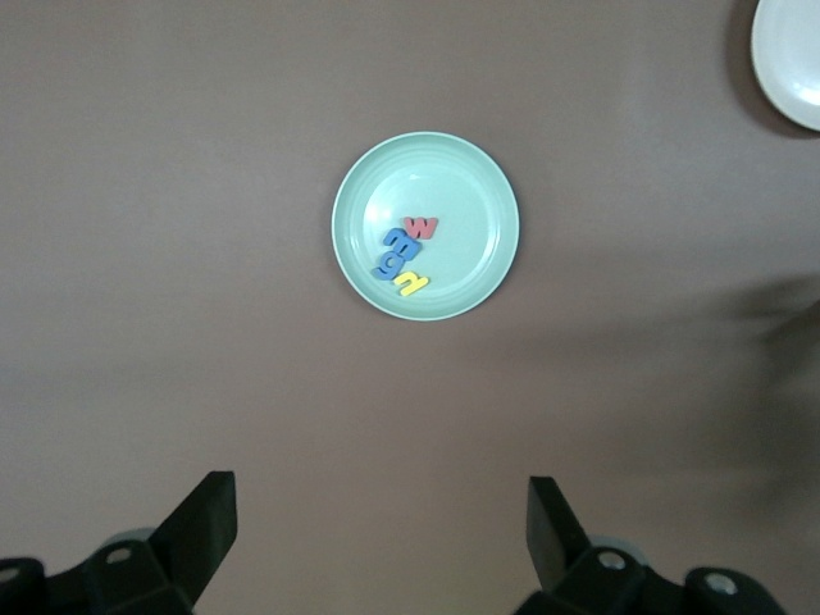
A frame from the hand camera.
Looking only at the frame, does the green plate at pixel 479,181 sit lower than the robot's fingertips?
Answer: no
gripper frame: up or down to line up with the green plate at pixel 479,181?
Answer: up
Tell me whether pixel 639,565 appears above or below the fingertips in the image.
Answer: below
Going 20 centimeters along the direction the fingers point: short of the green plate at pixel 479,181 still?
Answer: yes
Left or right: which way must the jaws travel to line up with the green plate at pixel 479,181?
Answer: right
